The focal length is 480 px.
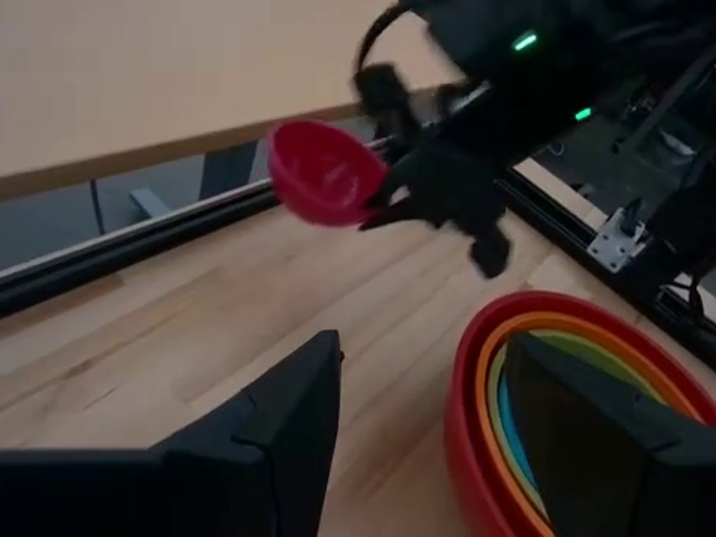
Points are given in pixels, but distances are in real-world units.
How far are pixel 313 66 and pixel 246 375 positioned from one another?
484 millimetres

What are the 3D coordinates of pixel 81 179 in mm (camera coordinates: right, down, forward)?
(-245, -79, 444)

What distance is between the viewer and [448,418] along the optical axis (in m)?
0.322

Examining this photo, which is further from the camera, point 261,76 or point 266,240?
point 261,76

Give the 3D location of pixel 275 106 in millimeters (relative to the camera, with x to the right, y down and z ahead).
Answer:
(-99, -196, 593)

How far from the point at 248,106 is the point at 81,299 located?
0.970ft

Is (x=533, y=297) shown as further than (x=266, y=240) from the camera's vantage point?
No

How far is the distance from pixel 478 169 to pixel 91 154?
0.340 m

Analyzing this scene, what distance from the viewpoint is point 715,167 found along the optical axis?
1.630 feet

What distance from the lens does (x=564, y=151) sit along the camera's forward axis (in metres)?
2.980

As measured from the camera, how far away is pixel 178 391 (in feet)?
1.183

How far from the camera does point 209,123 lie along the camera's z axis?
0.529 metres

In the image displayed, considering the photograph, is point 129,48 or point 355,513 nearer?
point 355,513

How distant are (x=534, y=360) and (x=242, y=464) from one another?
2.30 inches

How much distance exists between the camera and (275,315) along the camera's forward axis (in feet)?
1.420

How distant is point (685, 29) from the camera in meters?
0.269

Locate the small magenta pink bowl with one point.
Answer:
[324,169]

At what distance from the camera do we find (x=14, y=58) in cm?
48.9
